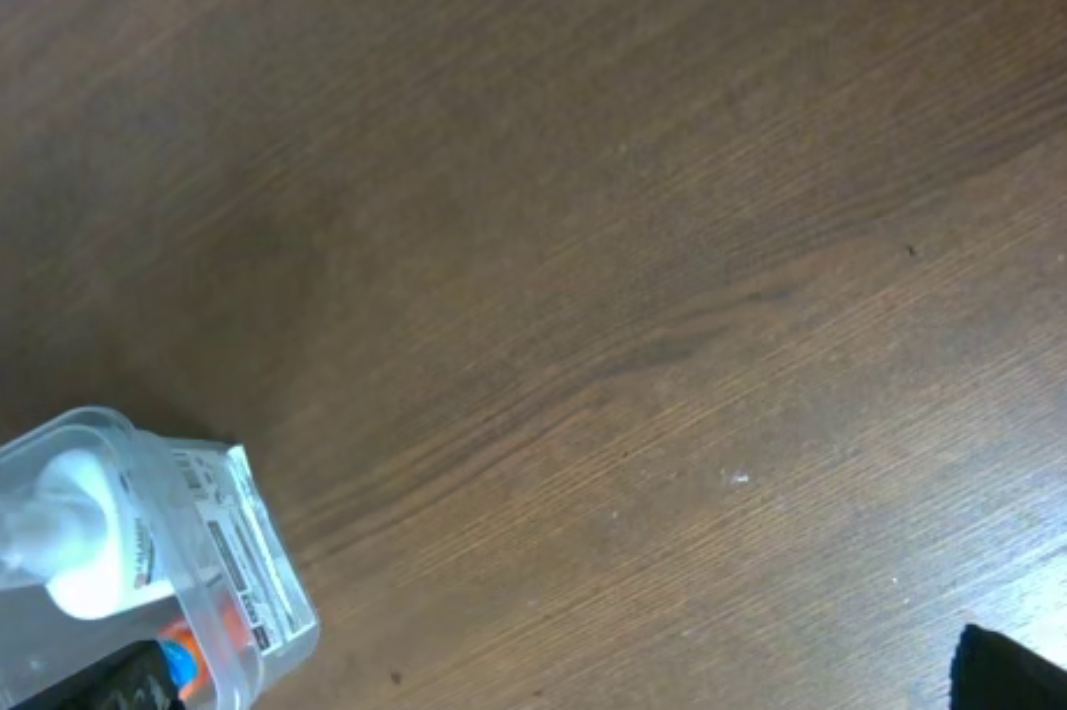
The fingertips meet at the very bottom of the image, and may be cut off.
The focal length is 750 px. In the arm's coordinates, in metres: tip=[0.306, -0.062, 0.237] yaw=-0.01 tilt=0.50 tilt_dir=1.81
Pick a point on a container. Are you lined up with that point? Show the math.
Container: pixel (232, 620)
Where the gripper would land: (610, 518)
Offset right in the image ≈ -0.139 m
Offset up in the image ≈ -0.034 m
Image right, in the arm's axes = (cos(yaw), sin(yaw)) = (cos(-0.01), sin(-0.01)) = (1.000, -0.010)
Image up, in the arm's axes = (-sin(yaw), cos(yaw)) = (0.010, 1.000)
Move = offset right · image right + offset up · image up = -0.139 · (1.000, -0.010) + (-0.034) · (0.010, 1.000) = (-0.139, -0.033) m
Target = tip + move = (0.306, -0.062) + (-0.139, -0.033) = (0.167, -0.095) m
Distance to move = √((-0.139)² + (-0.033)²) = 0.143 m
Lined up (within 0.02 m)? 0.143 ≥ 0.02, so no
